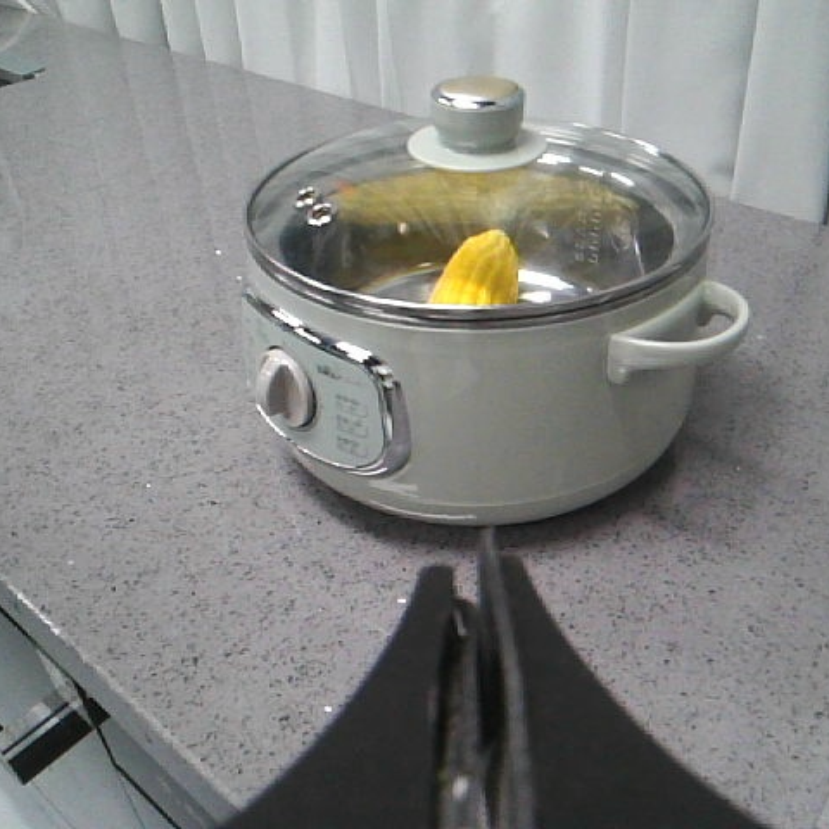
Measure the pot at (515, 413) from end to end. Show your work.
True span ~ 24.9 cm
Edges: (267, 419), (709, 195)
Span in pixels = sqrt((709 - 267)**2 + (419 - 195)**2) = 496 px
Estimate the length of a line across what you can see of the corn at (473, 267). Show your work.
True span ~ 4.0 cm
Edges: (446, 267), (517, 267)
Span in pixels = 517 - 446 = 71 px
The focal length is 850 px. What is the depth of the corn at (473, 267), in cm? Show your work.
Distance from the camera = focal length * true span / span in pixels = 850 * 4.0 / 71 = 47.9 cm
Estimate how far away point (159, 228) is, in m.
0.740
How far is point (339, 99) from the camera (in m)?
1.012
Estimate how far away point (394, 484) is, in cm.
39.8
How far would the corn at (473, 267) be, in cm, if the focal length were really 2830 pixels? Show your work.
Distance from the camera = focal length * true span / span in pixels = 2830 * 4.0 / 71 = 159.4 cm
